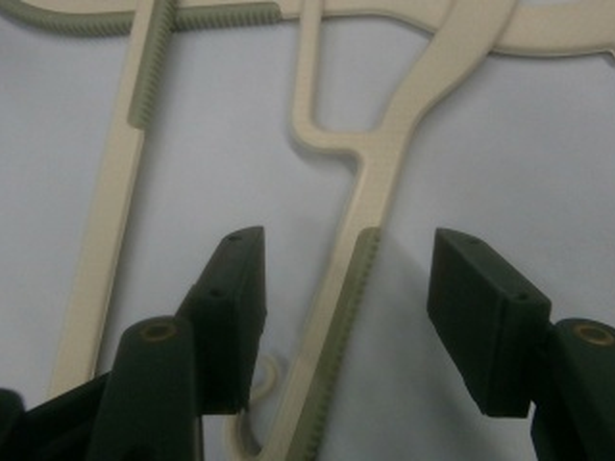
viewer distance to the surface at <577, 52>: 13.0 cm
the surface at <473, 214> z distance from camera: 12.2 cm
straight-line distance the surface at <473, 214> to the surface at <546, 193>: 2.2 cm
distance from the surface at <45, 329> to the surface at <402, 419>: 10.6 cm
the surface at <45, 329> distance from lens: 12.4 cm
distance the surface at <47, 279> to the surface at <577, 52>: 18.0 cm
